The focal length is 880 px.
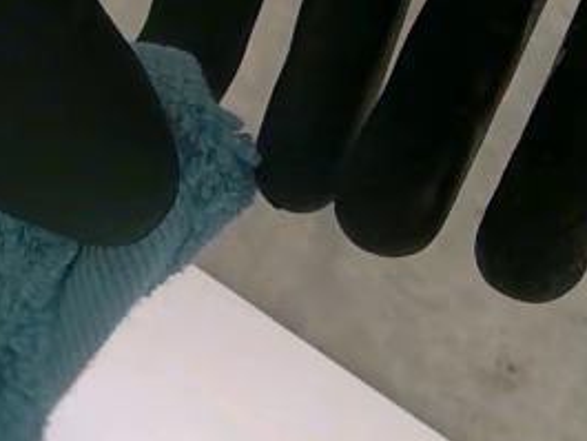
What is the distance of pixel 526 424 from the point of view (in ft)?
2.179

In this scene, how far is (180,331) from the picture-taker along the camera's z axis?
2.168 ft

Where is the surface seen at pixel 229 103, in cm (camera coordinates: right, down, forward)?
(-5.4, -9.8, 73.8)

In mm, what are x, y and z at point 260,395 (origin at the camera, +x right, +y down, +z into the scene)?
(-24, 128, 633)

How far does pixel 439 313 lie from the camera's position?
683 millimetres

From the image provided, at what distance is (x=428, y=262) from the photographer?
68.1 centimetres

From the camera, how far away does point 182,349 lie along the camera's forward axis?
641 mm

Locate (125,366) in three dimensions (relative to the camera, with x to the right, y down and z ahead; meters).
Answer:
(-0.116, 0.100, 0.592)

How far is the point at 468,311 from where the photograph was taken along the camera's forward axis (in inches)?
26.49

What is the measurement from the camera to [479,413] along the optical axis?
67.8 cm

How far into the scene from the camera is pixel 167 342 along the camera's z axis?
63.7 centimetres

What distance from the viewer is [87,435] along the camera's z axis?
0.514 meters
